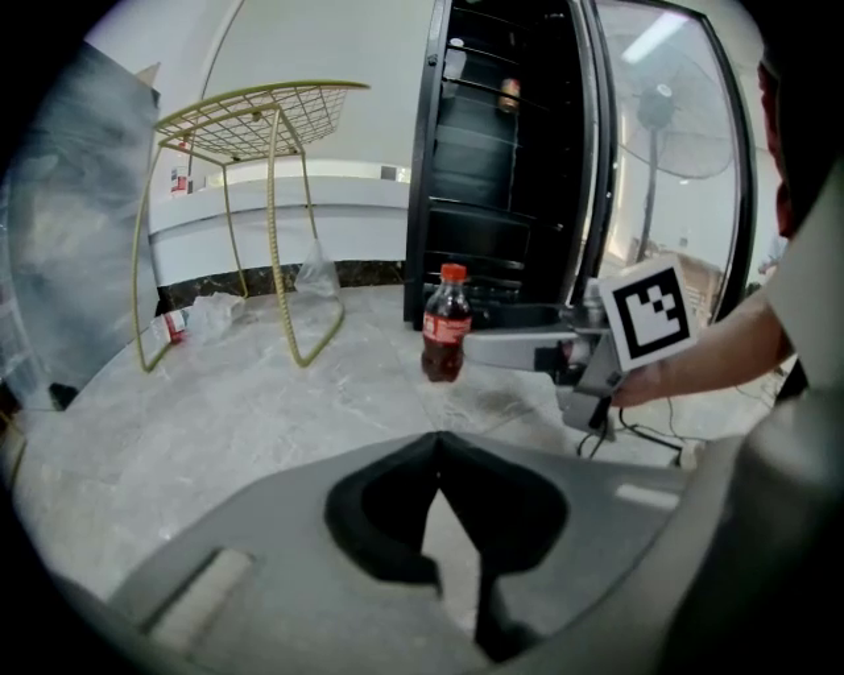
Side to side, the width of the bottle near [446, 324] is about 6 cm.
Measured from the camera, the bottle near [446, 324] is 24 cm away.
